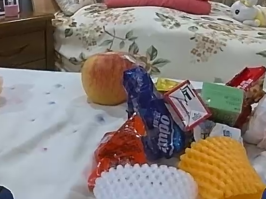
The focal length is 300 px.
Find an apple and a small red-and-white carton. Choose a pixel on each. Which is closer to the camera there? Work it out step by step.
Apple: at (104, 79), depth ≈ 42.3 cm
Small red-and-white carton: at (188, 106), depth ≈ 30.9 cm
Depths: 30.9 < 42.3
Answer: small red-and-white carton
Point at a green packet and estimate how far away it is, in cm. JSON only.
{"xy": [222, 97], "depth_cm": 32.2}
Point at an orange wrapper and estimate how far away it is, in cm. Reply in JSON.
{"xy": [120, 147], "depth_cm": 28.2}
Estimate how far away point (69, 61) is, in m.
1.45
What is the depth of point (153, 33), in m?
1.24
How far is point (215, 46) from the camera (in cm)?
110.8
